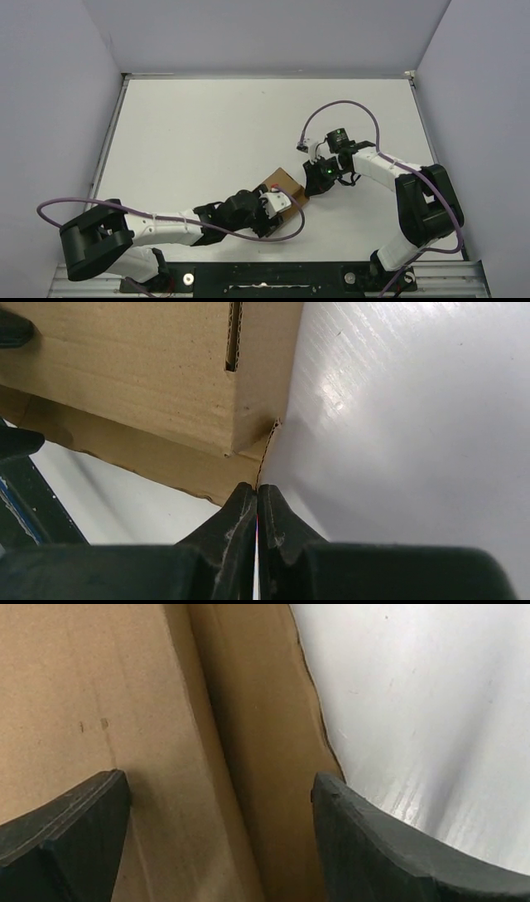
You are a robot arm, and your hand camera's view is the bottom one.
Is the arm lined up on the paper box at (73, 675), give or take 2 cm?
nope

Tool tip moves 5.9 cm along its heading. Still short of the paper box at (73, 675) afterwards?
nope

